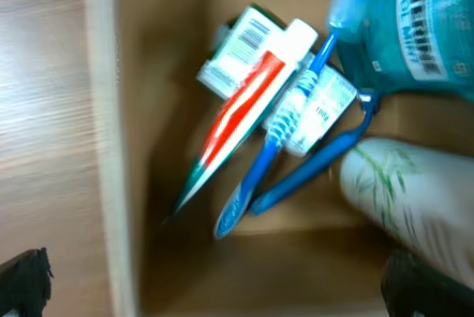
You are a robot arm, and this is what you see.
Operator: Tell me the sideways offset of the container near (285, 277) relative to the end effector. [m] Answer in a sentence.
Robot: I need to move sideways to line up with the container near (285, 277), and the move is 0.039 m to the right.
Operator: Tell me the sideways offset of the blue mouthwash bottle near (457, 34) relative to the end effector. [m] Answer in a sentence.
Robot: I need to move sideways to line up with the blue mouthwash bottle near (457, 34), and the move is 0.090 m to the right.
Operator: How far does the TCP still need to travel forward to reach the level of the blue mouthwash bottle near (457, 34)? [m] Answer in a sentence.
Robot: Measured along the approach axis, the fingertips are short of the blue mouthwash bottle near (457, 34) by 0.064 m.
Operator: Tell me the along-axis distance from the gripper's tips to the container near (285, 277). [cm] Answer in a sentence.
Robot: Ignoring sideways offset, the container near (285, 277) is ahead of the fingertips along the tool axis by 7.3 cm.
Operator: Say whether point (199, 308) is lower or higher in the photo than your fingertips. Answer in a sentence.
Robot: In the photo, point (199, 308) appears lower than the fingertips.
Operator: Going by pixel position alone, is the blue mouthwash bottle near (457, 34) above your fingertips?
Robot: Yes.
